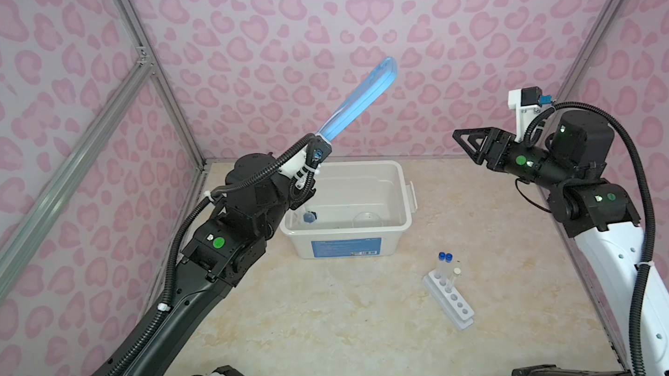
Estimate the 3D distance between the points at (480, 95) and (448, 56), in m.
0.17
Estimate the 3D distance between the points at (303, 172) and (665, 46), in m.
0.83
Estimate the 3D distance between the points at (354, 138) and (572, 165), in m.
0.79
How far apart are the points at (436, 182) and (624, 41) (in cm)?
60.3
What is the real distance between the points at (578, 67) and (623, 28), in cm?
13.7
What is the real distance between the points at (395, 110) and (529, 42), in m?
0.41
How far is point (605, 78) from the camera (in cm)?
91.9
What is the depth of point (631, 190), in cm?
84.2
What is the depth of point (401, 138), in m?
1.21
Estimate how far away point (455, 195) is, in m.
1.14
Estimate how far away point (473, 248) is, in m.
1.00
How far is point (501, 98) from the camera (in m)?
1.08
